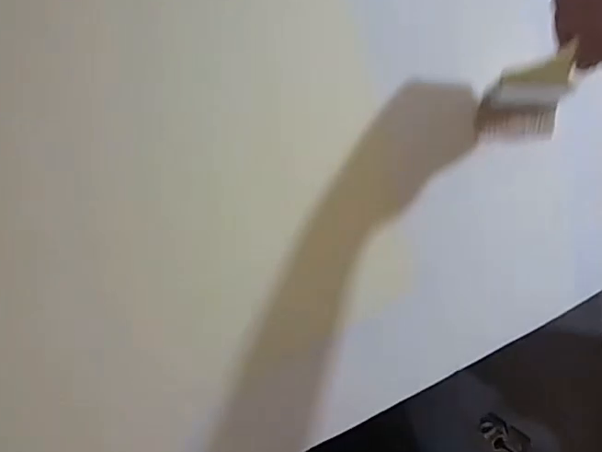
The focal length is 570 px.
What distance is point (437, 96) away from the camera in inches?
20.83

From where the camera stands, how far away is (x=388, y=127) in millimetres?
520

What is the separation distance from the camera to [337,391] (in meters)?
0.539

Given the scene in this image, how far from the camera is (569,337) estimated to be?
0.916m

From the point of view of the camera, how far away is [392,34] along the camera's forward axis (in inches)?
20.23
